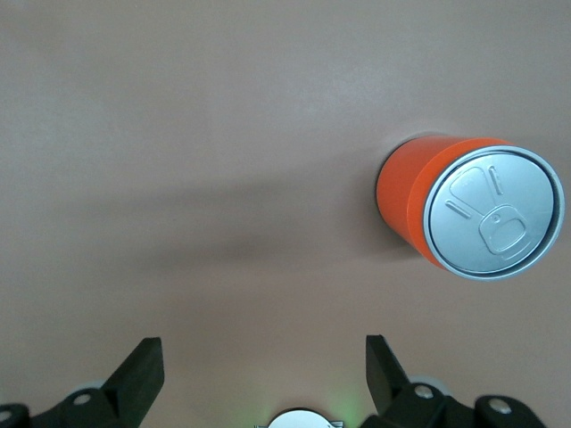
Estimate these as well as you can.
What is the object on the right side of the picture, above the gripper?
It is an orange can with a silver lid.

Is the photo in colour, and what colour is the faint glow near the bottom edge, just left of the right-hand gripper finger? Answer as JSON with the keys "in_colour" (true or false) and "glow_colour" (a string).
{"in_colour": true, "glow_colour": "green"}

Ranking the surface at <297, 132> and the surface at <123, 322> by distance from the camera, which comes out farther?
surface at <123, 322>

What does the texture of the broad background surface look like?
It looks smooth and plain, with a soft sheen.

How far back from the lens is the surface at <32, 348>? (Unit: inches) Digits only.
27.3

What is the distance between the camera and the surface at <326, 357>? (Unit: inches) Digits only.
27.0

Of the two, the orange can near <468, 209> and the surface at <273, 270>, which one is farther back?
surface at <273, 270>

